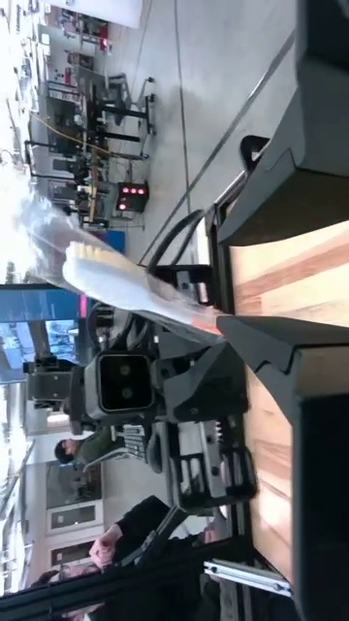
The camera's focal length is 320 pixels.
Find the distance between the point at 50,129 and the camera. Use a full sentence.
The point at 50,129 has a depth from the camera of 4215 mm.
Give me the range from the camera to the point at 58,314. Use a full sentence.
From the lens, the point at 58,314 is about 1006 mm away.
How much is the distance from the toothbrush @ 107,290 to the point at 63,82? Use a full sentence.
The estimated distance from the point at 63,82 to the toothbrush @ 107,290 is 6278 mm.
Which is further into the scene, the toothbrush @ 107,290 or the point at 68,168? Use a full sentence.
As for the toothbrush @ 107,290 and the point at 68,168, the farther away is the point at 68,168.
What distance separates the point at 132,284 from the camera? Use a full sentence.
The point at 132,284 lies at roughly 112 mm from the camera.
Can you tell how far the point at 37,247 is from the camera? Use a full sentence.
The camera is separated from the point at 37,247 by 107 mm.
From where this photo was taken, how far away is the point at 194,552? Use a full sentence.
Seen from the camera, the point at 194,552 lies at a depth of 596 mm.
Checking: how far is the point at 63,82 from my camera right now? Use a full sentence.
The camera is separated from the point at 63,82 by 4957 mm.
